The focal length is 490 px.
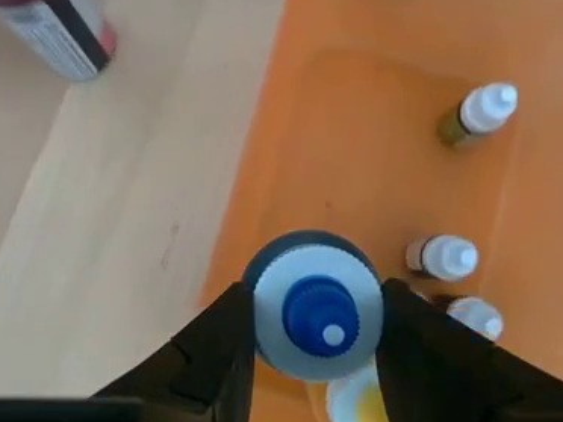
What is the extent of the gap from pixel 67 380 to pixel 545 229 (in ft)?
0.762

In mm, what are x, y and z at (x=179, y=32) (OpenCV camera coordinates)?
(-50, -87, 238)

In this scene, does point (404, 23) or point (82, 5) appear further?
point (404, 23)

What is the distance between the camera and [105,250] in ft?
0.729

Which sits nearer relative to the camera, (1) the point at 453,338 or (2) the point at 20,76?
(1) the point at 453,338

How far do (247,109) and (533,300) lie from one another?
0.527 ft

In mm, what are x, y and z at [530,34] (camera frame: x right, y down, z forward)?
(122, -87, 247)

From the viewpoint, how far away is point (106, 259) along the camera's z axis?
22.2 cm

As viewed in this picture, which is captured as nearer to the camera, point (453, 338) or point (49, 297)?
point (453, 338)

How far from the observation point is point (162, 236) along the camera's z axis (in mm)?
225

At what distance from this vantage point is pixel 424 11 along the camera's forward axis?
24.5 centimetres

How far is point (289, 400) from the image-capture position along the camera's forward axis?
22.0cm

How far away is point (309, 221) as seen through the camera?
22.9 cm

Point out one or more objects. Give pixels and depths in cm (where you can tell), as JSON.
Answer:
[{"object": "yellow cap", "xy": [363, 415]}, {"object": "red bottle", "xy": [43, 12], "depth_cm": 17.6}, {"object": "blue-capped bottle", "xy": [314, 312], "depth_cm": 8.9}]

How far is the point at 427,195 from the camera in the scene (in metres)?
0.234

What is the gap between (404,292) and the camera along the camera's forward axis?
96 mm

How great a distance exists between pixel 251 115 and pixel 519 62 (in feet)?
0.437

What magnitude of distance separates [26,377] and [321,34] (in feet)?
0.695
